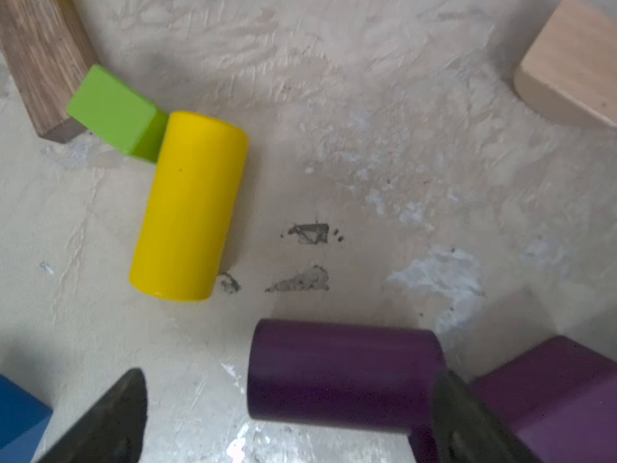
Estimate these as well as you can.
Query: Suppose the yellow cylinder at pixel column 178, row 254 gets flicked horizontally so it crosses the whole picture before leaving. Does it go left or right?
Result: right
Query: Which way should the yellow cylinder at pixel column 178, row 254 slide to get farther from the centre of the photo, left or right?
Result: left
